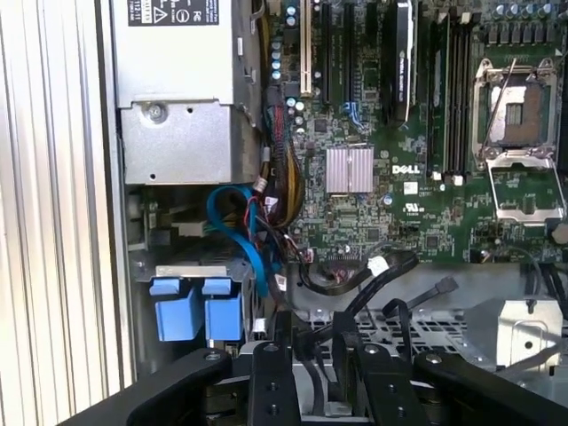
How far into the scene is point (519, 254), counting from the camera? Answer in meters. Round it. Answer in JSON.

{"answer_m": 0.34}

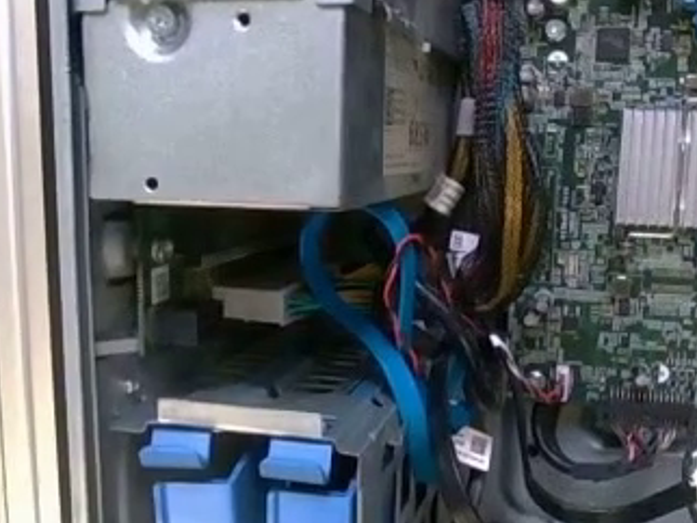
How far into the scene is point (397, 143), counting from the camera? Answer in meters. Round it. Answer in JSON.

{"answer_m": 0.24}

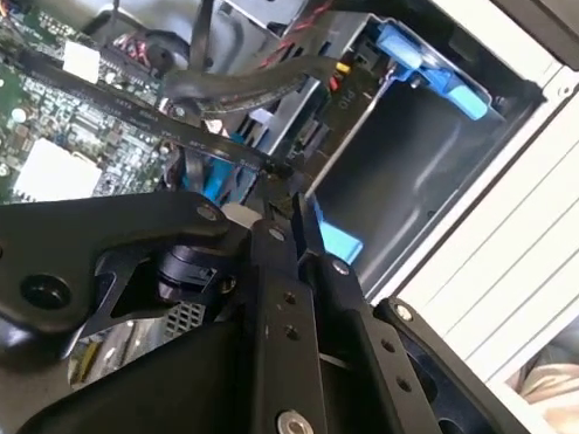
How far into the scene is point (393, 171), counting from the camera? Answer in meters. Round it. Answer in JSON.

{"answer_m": 0.24}

